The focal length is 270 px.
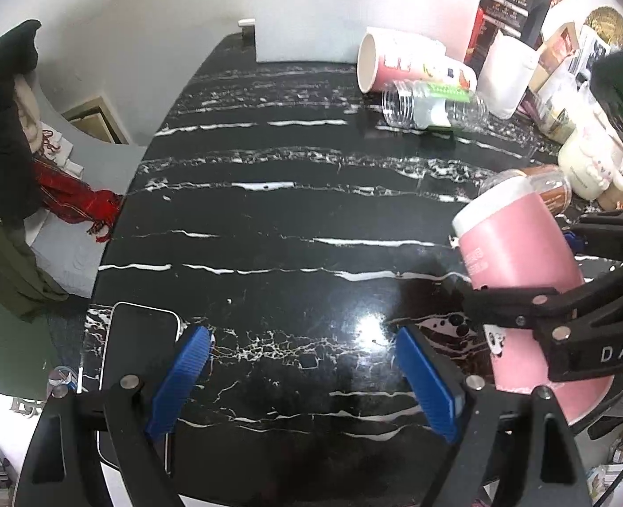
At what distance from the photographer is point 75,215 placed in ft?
1.778

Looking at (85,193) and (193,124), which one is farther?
(85,193)

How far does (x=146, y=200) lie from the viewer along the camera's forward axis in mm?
247

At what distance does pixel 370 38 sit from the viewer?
0.898ft

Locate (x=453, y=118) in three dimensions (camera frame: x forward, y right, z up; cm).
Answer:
(26.7, 17.3, 16.2)

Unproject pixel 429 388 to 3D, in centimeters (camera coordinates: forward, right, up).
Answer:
(8.3, 4.3, -4.9)

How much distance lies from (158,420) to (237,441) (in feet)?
0.412

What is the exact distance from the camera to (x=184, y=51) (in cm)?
50.3

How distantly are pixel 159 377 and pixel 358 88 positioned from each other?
399 mm

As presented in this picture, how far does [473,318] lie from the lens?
0.126 metres

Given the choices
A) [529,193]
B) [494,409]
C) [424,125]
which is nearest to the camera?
[494,409]

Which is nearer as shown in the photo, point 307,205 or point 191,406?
point 191,406

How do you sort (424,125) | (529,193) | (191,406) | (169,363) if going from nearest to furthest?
(169,363) → (529,193) → (191,406) → (424,125)

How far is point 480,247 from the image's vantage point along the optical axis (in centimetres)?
12.7

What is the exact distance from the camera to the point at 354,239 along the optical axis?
22.7 cm

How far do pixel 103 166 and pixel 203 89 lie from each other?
1.823ft

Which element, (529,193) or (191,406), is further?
(191,406)

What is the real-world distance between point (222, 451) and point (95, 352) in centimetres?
14.3

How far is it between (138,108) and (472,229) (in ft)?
3.058

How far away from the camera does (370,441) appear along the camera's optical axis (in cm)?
15.7

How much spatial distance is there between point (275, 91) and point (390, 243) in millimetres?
267

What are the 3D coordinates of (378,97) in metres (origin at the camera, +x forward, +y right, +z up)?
(0.324, 0.094, 0.213)

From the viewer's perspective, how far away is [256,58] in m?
0.385
